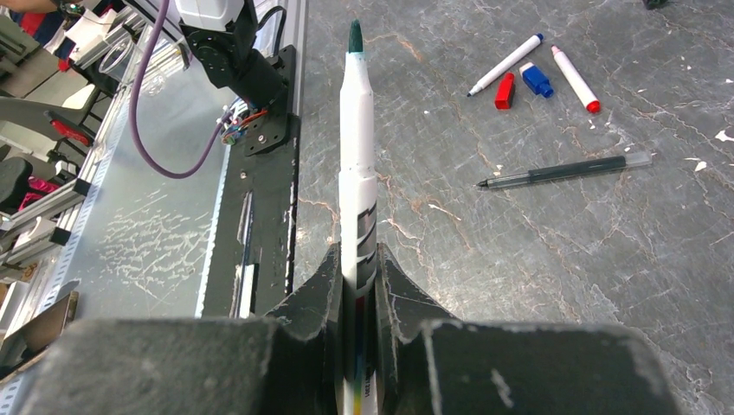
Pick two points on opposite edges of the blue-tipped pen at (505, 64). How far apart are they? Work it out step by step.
Physical size ≈ 8.6 cm
Edges: (468, 95), (542, 35)
Apparent size = √((542 - 468)² + (95 - 35)²) = 95 px
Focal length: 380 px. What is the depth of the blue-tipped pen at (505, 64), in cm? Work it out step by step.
Depth = focal length · physical size / apparent size = 380 · 8.6 / 95 = 34.4 cm
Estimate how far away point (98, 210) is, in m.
0.656
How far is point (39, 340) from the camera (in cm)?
52.8
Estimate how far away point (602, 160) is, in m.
0.267
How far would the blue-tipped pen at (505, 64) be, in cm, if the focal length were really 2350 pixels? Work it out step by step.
Depth = focal length · physical size / apparent size = 2350 · 8.6 / 95 = 212.7 cm
